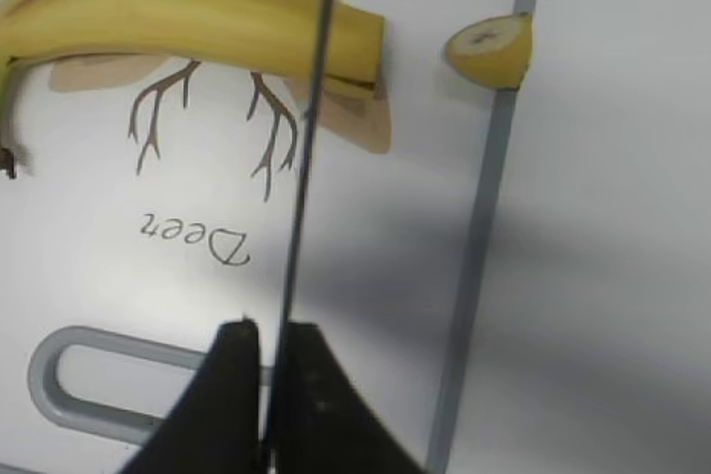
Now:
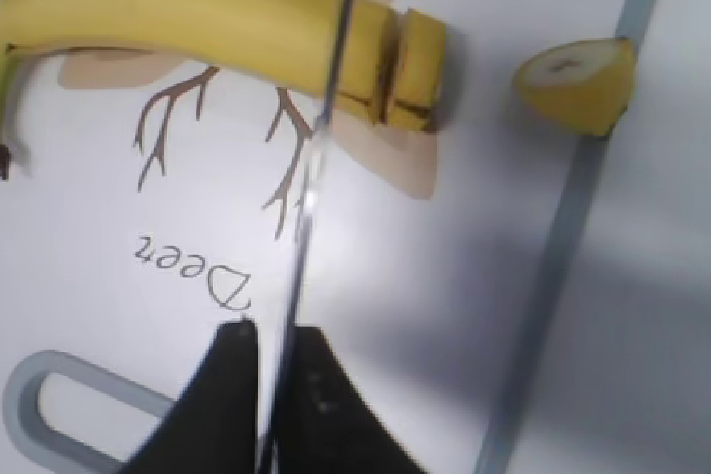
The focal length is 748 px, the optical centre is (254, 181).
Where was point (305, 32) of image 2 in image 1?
[287, 25]
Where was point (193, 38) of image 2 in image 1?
[190, 37]
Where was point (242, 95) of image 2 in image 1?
[221, 83]
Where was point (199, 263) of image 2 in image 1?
[200, 230]
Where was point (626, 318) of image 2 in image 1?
[544, 228]
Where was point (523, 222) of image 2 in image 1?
[461, 164]
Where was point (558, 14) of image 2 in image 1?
[470, 0]
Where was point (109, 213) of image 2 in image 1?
[111, 197]
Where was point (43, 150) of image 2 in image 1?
[44, 148]
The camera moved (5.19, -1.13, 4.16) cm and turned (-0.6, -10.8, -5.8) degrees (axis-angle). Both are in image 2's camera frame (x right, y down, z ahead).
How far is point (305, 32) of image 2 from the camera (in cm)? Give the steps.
Same point in image 1: (287, 25)
Lens distortion: small
Corrected for the turn = (287, 25) rotated by (0.6, 10.8, 5.8) degrees = (448, 24)
Shift in x = 448 − 305 = 143 px
Pixels from centre = 448 − 254 = 194 px
Depth = (focal length × move right − pixels from centre × move ahead) / shift = (748 × 5.19 − 194 × 4.16) / 143 = (3882.12 − 807.04) / 143 = 3075.08 / 143 = 21.5 cm
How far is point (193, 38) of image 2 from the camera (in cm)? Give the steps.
Same point in image 1: (190, 37)
Lens distortion: small
Corrected for the turn = (190, 37) rotated by (0.6, 10.8, 5.8) degrees = (347, 30)
Shift in x = 347 − 193 = 154 px
Pixels from centre = 347 − 254 = 93 px
Depth = (focal length × move right − pixels from centre × move ahead) / shift = (748 × 5.19 − 93 × 4.16) / 154 = (3882.12 − 386.88) / 154 = 3495.24 / 154 = 22.7 cm
